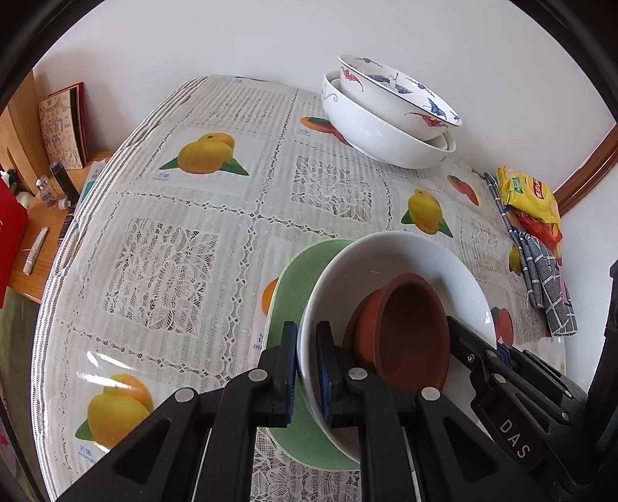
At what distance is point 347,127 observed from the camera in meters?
0.226

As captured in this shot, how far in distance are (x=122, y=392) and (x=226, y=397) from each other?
111mm

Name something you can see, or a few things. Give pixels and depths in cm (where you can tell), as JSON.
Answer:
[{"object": "green plate", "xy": [304, 270], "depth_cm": 13.8}, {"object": "wooden side table", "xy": [34, 247]}, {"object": "grey checked cloth", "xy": [545, 285]}, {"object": "brown clay dish", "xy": [406, 328], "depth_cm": 12.3}, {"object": "blue-and-red patterned bowl", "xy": [398, 96], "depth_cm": 17.6}, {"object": "large white bowl", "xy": [370, 128], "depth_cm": 20.7}]

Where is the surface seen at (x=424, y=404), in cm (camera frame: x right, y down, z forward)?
(3.8, 4.3, 6.0)

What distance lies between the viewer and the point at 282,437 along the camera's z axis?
9.4cm

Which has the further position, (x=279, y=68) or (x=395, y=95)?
(x=279, y=68)

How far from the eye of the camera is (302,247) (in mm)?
186

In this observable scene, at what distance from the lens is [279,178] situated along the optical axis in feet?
0.695

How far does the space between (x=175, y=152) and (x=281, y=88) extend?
225mm

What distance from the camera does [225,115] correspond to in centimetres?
23.7

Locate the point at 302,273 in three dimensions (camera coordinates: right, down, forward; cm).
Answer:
(-0.2, 0.3, 13.7)

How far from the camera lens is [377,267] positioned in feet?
0.417

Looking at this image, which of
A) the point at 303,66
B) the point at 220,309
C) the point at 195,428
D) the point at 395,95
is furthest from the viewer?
the point at 303,66

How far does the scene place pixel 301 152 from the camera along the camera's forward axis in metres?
0.237

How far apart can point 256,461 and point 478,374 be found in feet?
0.466

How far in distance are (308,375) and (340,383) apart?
0.043 feet

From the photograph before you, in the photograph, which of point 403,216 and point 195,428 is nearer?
point 195,428

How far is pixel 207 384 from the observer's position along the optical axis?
127 mm
